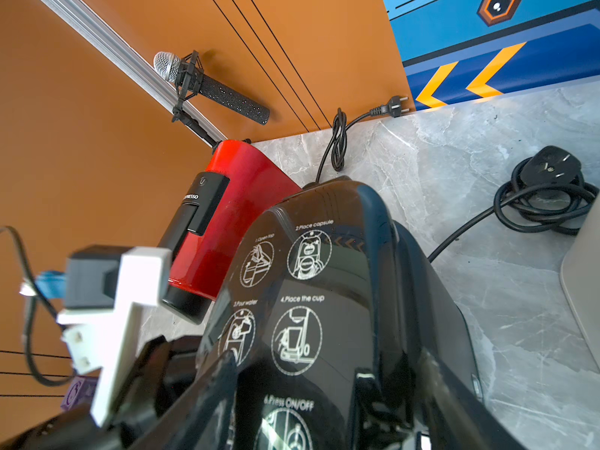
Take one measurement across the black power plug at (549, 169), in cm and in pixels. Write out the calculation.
Actual size ≈ 3.9 cm
Opposite edges: (548, 146), (551, 183)
Apparent size = √((551 - 548)² + (183 - 146)²) = 37 px
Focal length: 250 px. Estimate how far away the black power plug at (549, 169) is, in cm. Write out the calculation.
Depth = focal length × actual size / apparent size = 250 × 3.9 / 37 = 26.4 cm
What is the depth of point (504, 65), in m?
0.380
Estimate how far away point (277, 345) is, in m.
0.099
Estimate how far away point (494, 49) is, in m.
0.368
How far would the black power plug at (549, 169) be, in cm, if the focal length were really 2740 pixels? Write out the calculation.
Depth = focal length × actual size / apparent size = 2740 × 3.9 / 37 = 288.8 cm
